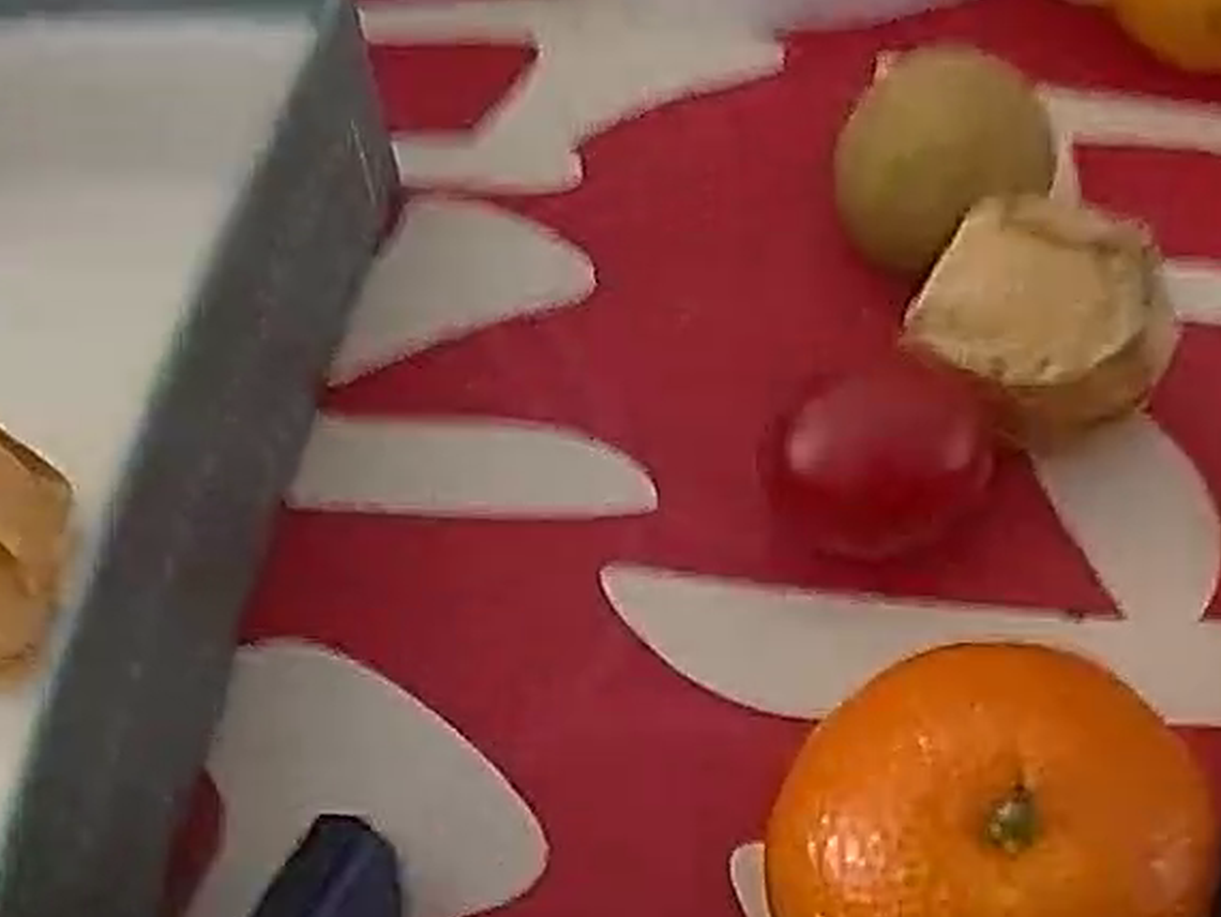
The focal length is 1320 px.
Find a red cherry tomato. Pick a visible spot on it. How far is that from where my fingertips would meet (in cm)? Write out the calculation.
Where the fingertips would meet: pixel (799, 836), depth ≈ 13.1 cm
Red cherry tomato: pixel (875, 468), depth ≈ 13.0 cm
Forward = object depth - fingertip depth = 13.0 - 13.1 = -0.1 cm
Right of the fingertips ≈ 0.7 cm
Down from the fingertips ≈ -3.7 cm
Total distance = √(forward² + right² + down²) = √((-0.1)² + 0.7² + (-3.7)²) = 3.8 cm
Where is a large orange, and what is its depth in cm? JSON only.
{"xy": [995, 845], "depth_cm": 9.6}
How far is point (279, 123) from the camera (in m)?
0.128
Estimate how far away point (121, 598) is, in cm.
10.6
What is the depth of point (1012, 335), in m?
0.133
